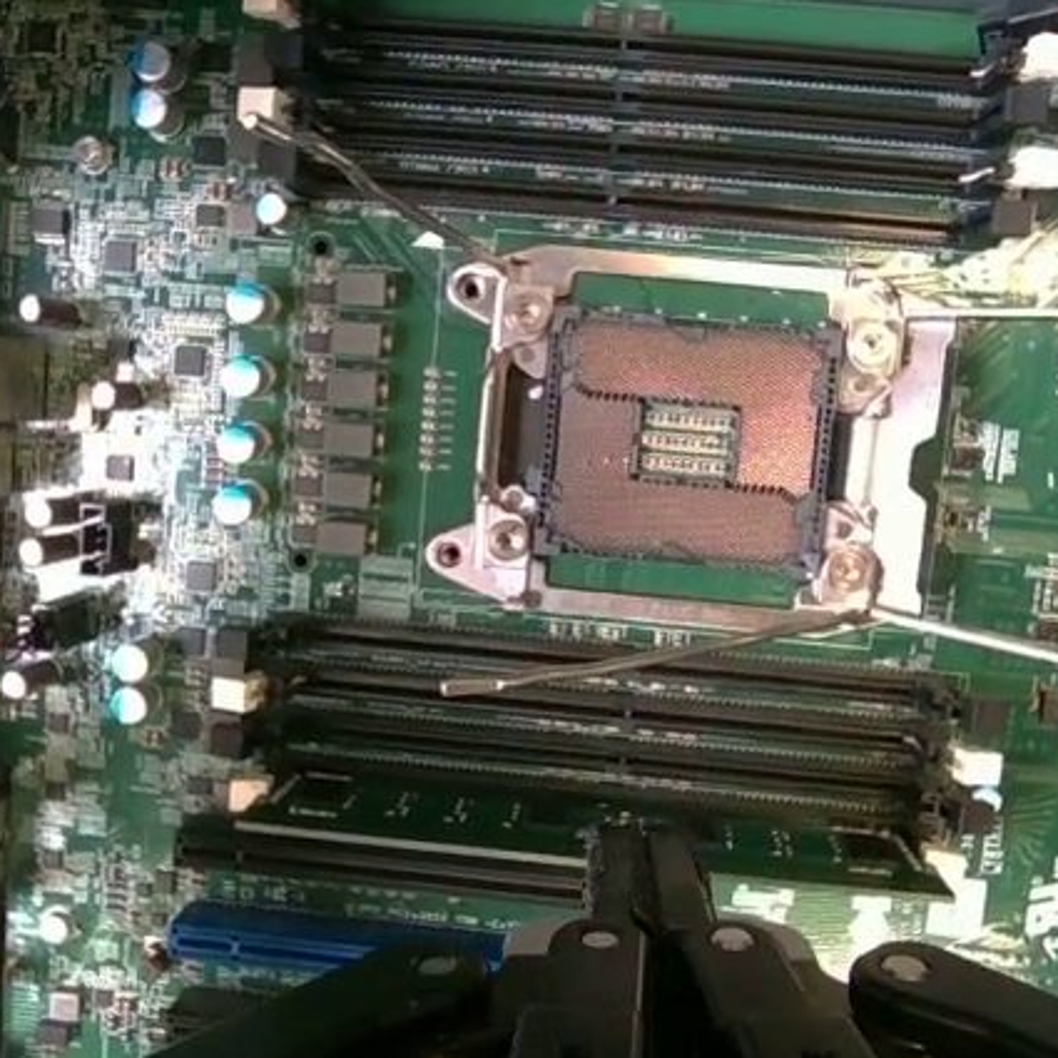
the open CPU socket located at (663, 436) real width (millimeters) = 86
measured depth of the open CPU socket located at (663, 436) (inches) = 8.0
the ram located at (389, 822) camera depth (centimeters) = 18.9
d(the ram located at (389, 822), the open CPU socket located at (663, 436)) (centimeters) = 9.4
